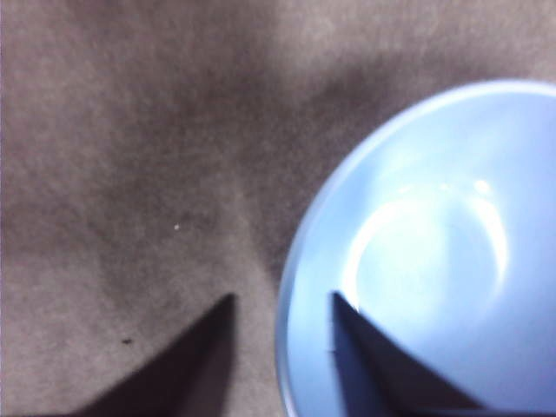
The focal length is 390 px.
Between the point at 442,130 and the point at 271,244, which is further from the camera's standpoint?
the point at 271,244

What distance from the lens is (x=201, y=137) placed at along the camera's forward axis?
152 mm

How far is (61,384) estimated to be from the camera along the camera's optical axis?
0.15 meters

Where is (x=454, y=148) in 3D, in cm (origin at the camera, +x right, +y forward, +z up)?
(6.0, 14.0, 2.1)

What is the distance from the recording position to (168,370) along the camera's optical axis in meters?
0.08

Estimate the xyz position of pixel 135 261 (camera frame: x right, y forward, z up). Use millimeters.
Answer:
(-57, 151, -20)

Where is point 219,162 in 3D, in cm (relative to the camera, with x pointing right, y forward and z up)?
(-2.5, 15.3, 1.8)

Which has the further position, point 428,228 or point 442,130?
point 428,228

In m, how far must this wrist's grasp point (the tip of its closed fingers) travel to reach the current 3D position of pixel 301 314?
0.01

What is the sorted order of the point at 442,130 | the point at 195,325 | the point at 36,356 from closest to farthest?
1. the point at 195,325
2. the point at 442,130
3. the point at 36,356

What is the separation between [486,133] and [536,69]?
0.218ft

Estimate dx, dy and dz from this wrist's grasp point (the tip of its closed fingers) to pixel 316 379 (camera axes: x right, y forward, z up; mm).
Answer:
(10, 7, -26)

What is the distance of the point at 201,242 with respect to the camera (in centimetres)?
15.4

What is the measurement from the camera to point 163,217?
0.497 ft

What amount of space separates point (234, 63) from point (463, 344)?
0.482 ft

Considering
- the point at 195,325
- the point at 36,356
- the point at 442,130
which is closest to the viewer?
the point at 195,325

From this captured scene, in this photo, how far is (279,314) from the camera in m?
0.10

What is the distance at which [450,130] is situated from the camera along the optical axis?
0.13m

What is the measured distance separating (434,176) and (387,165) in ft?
0.09

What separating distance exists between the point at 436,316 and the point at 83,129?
0.16 m

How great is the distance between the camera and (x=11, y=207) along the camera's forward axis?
14.3 centimetres

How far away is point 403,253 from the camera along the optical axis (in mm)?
162

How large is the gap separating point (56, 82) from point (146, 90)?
3.1cm

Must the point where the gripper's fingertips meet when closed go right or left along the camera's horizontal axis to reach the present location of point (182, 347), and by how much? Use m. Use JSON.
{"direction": "left", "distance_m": 0.024}

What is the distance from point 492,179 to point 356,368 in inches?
3.97

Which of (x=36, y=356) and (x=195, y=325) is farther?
(x=36, y=356)

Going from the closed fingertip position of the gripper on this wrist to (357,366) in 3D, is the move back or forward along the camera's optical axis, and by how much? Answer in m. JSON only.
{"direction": "back", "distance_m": 0.033}
